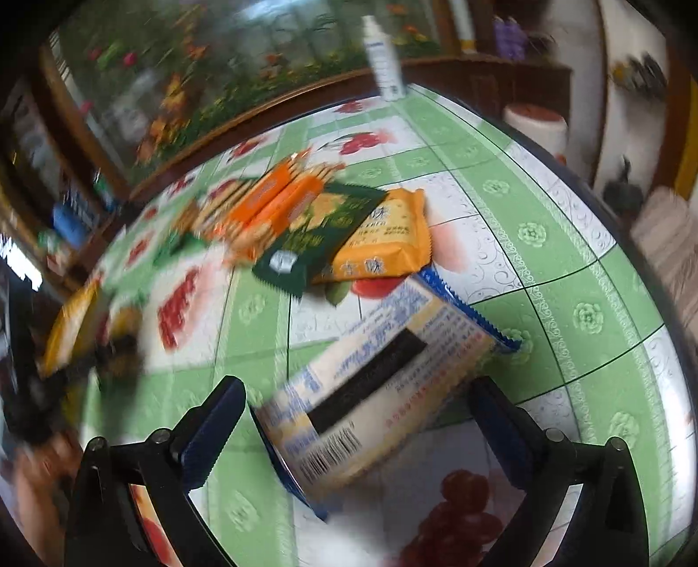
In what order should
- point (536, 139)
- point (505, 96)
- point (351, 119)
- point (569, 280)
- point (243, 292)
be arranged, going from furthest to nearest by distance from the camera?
point (505, 96)
point (536, 139)
point (351, 119)
point (243, 292)
point (569, 280)

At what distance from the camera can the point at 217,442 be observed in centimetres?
7.5

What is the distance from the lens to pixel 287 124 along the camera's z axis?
472mm

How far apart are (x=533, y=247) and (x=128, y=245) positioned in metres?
0.644

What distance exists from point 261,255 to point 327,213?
0.052m

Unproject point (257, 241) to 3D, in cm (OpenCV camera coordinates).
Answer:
(-6.4, -3.0, 18.1)

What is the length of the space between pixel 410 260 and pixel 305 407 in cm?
9.3

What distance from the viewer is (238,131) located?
100.6 centimetres

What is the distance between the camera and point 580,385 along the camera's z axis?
0.087m

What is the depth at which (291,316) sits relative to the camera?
16.8 centimetres

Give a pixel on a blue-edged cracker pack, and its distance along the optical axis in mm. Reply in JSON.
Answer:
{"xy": [375, 384], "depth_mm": 105}

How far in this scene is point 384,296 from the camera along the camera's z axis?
0.155m

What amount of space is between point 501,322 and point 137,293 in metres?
0.386

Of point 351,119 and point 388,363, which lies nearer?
point 388,363

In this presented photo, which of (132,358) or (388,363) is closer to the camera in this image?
(388,363)

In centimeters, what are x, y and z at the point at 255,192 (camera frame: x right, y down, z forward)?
(-8.2, -8.1, 21.9)

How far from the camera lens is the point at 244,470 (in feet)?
0.371

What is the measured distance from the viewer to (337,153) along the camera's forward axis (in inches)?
11.80
